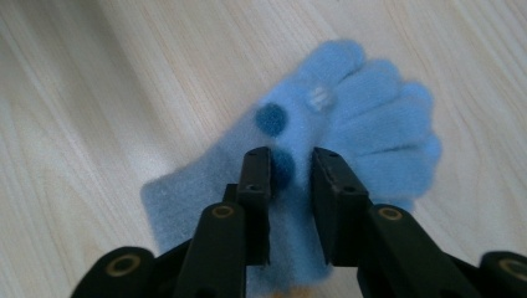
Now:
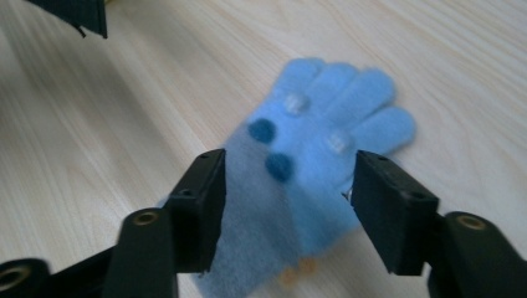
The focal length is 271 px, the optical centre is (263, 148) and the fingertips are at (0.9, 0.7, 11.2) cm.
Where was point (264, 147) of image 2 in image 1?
[268, 138]
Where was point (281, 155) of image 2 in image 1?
[288, 156]
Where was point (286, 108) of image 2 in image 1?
[310, 99]
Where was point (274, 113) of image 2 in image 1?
[292, 99]
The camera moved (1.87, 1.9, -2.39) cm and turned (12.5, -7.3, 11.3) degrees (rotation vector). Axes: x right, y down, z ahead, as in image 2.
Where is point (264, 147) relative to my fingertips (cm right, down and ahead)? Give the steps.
Match in image 1: (268, 138)
Lens distortion: small
Corrected for the turn = (268, 138) rotated by (-12.5, 7.3, -11.3) degrees = (307, 193)
Parallax in y = 193 − 147 = 46 px
Pixels from centre = 193 − 148 = 45 px
Depth = (focal length × move down − pixels from centre × move ahead) / parallax = (271 × 1.9 − 45 × (-2.39)) / 46 = (514.9 − (-107.55)) / 46 = 622.45 / 46 = 13.5 cm
Right of the camera = (x − centre x) × depth / focal length = (264 − 263) × 13.5 / 271 = 0.0 cm
Down from the camera = (y − centre y) × depth / focal length = (147 − 148) × 13.5 / 271 = 0.0 cm
Offset = (right, down, depth) − fingertips = (0.0, 0.0, 13.5) − (0.9, 0.7, 11.2) = (-0.9, -0.7, 2.3) cm
Between the fingers? no
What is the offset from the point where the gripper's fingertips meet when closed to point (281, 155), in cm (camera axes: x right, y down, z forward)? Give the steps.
Match in image 1: (288, 156)
Lens distortion: small
Corrected for the turn = (288, 156) rotated by (-12.5, 7.3, -11.3) degrees = (332, 208)
Parallax in y = 208 − 155 = 53 px
Pixels from centre = 208 − 148 = 60 px
Depth = (focal length × move down − pixels from centre × move ahead) / parallax = (271 × 1.9 − 60 × (-2.39)) / 53 = (514.9 − (-143.4)) / 53 = 658.3 / 53 = 12.4 cm
Right of the camera = (x − centre x) × depth / focal length = (281 − 263) × 12.4 / 271 = 0.8 cm
Down from the camera = (y − centre y) × depth / focal length = (155 − 148) × 12.4 / 271 = 0.3 cm
Offset = (right, down, depth) − fingertips = (0.8, 0.3, 12.4) − (0.9, 0.7, 11.2) = (-0.1, -0.4, 1.2) cm
Between the fingers? maybe
